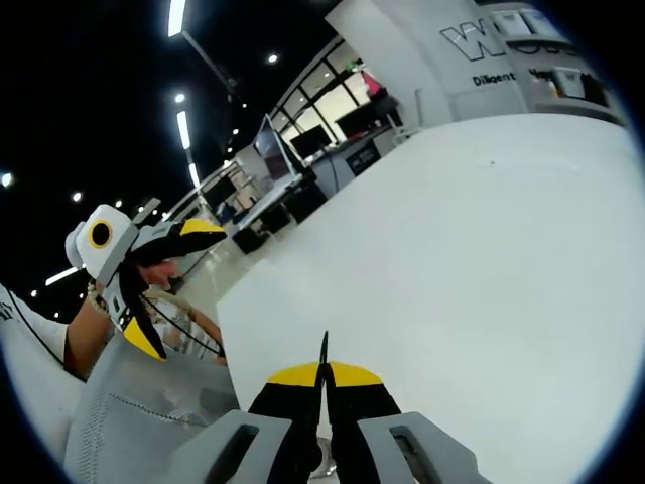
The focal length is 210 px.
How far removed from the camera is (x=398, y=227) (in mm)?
330

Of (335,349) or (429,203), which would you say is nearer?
(335,349)

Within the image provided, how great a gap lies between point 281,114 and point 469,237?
14.769ft

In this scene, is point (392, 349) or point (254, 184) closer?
point (392, 349)

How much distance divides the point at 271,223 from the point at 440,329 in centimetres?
348.1

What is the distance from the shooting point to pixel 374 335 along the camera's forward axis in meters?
0.202

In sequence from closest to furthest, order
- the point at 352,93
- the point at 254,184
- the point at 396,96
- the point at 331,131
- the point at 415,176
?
1. the point at 415,176
2. the point at 396,96
3. the point at 352,93
4. the point at 331,131
5. the point at 254,184

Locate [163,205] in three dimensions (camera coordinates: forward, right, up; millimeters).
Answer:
(3674, -3610, 1116)

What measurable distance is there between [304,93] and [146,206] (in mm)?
3548

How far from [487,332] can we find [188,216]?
5.145m

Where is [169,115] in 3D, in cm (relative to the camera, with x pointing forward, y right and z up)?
(180.8, -207.9, 186.9)

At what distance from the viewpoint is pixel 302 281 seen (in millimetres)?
363

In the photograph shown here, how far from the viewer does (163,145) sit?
227.1cm

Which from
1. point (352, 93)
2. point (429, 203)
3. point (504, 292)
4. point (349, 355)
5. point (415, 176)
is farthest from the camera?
point (352, 93)

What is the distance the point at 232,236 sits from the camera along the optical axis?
11.194 ft

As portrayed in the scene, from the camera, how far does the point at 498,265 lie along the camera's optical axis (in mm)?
167

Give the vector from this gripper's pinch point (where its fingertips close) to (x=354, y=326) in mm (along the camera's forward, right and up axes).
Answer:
(101, 28, -17)

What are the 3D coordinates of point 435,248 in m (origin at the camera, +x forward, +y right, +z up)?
(0.245, 0.140, 0.008)

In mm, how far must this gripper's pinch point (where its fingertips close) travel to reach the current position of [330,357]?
96

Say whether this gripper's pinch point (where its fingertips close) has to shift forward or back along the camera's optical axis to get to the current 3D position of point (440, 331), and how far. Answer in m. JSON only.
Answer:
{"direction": "forward", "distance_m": 0.036}

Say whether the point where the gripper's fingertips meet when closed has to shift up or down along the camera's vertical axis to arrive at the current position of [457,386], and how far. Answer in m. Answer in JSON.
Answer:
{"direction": "down", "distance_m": 0.037}

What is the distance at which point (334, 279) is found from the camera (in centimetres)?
31.8

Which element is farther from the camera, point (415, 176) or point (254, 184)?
point (254, 184)

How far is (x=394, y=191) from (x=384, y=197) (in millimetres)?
29

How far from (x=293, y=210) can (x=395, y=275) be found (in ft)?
8.622

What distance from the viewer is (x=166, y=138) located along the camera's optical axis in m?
2.194

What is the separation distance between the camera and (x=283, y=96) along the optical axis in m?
3.146
